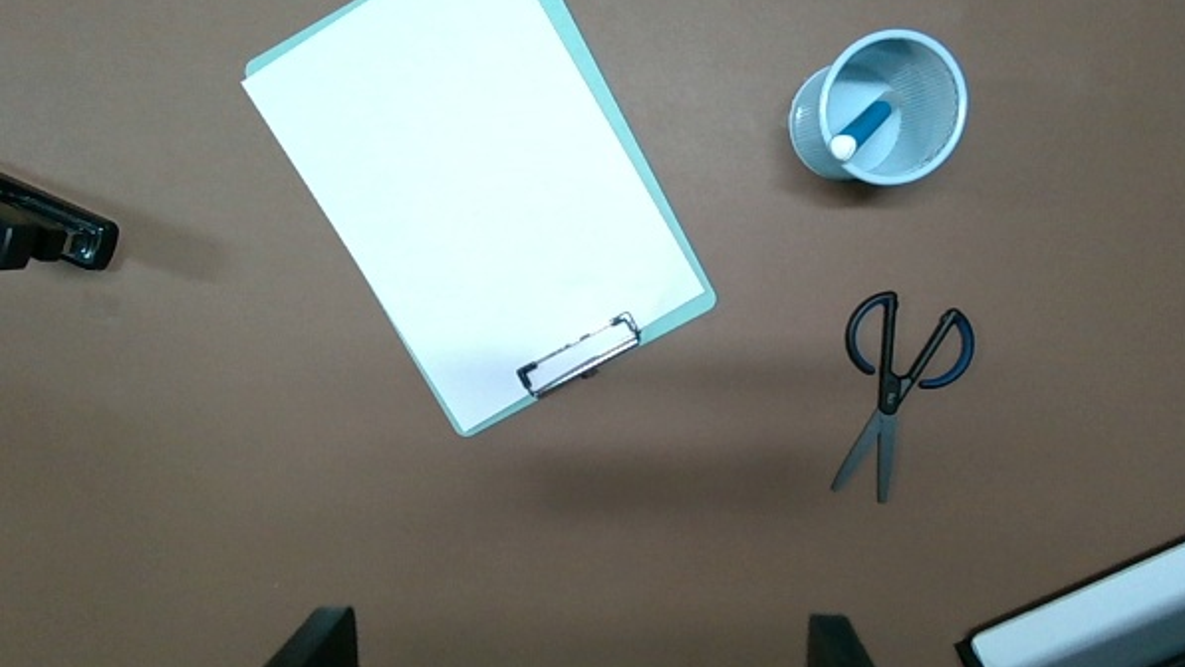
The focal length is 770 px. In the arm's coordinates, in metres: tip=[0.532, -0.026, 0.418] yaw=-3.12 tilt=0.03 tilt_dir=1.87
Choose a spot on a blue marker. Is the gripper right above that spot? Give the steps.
Blue marker: pixel (870, 120)
Spot straight below the gripper: (615, 354)
Offset right in the picture ≈ 0.176 m
Offset up in the picture ≈ 0.163 m
Picture right, in the arm's axes = (cos(yaw), sin(yaw)) = (cos(-3.12), sin(-3.12)) = (-1.000, -0.022)
Picture up, in the arm's axes = (-sin(yaw), cos(yaw)) = (0.022, -1.000)
Move = offset right × picture right + offset up × picture up = 0.176 × (-1.000, -0.022) + 0.163 × (0.022, -1.000) = (-0.172, -0.167) m
New position = tip + move = (0.532, -0.026) + (-0.172, -0.167) = (0.360, -0.193) m
Length of the move = √((-0.172)² + (-0.167)²) = 0.240 m
Lined up (within 0.02 m)? 0.240 ≥ 0.02, so no
